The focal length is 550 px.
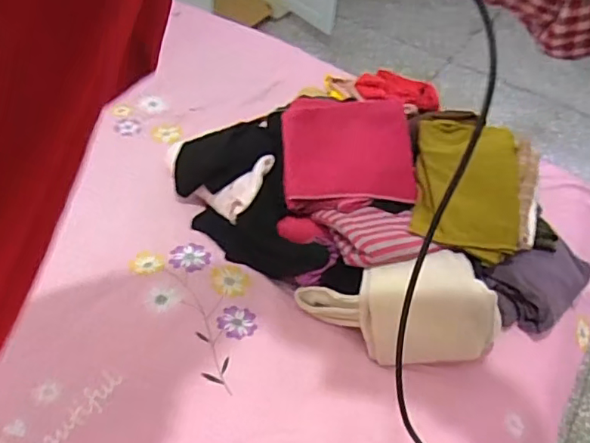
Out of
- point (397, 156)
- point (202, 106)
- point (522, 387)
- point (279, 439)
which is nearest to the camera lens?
point (279, 439)

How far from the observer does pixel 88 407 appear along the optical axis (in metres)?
0.762

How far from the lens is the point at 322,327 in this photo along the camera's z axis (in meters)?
0.882

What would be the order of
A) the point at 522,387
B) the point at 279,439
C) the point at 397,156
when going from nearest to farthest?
the point at 279,439
the point at 522,387
the point at 397,156

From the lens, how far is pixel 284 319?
2.917 ft

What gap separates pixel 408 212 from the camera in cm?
92.0

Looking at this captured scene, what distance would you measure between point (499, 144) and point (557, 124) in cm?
146.1

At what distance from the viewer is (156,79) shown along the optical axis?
1220 millimetres

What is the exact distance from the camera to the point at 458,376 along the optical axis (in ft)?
2.774

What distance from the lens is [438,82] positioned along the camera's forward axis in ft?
7.882

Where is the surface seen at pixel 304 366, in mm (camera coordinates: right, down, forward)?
(15, 219, 832)

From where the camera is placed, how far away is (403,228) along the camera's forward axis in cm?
88.5

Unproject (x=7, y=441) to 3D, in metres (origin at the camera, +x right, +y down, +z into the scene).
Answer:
(-0.380, 0.289, 0.725)

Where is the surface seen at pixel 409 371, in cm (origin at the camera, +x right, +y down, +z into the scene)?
(17.5, 23.0, 84.2)

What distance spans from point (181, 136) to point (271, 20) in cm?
149.0

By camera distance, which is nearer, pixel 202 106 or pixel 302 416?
pixel 302 416

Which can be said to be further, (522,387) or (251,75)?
(251,75)

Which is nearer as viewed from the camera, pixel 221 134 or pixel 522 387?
pixel 522 387

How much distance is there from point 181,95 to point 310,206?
19.00 inches

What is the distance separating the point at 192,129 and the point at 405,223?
541mm

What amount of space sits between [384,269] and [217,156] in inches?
16.07

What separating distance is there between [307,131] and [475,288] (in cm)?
37.6

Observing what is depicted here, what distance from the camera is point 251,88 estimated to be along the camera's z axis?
1.303 meters
